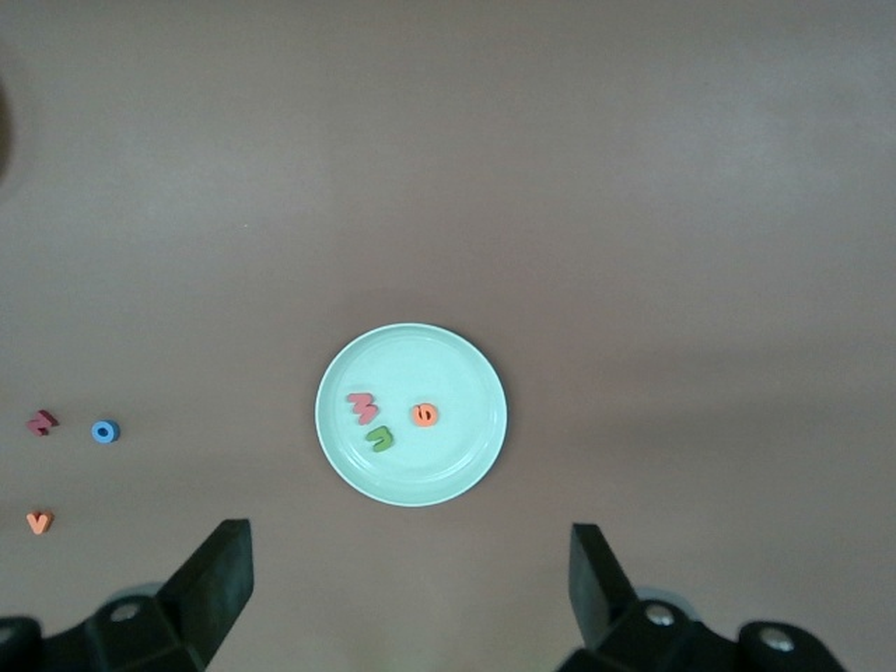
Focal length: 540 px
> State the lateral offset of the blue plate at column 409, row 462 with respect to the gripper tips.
1.2 in left
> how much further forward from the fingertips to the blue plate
16.2 in
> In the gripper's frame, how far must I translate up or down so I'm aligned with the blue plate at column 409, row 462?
4.9 in down
